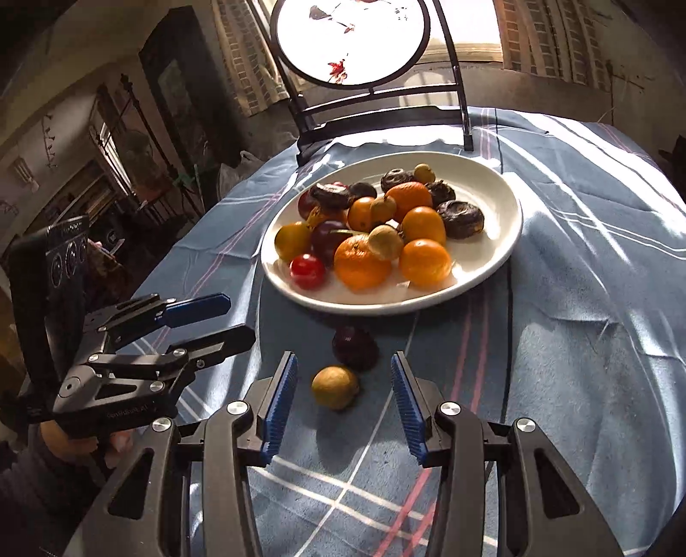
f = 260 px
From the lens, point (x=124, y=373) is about ten centimetres away.
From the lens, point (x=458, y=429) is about seven centimetres away.
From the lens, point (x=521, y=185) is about twenty-four centimetres away.
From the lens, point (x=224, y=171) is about one hundred fifteen centimetres away.
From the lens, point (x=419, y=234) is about twenty centimetres away.
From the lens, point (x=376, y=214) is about twenty-two centimetres away.
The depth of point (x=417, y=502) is eleven centimetres.
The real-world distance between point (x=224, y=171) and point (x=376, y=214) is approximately one hundred twenty-five centimetres.
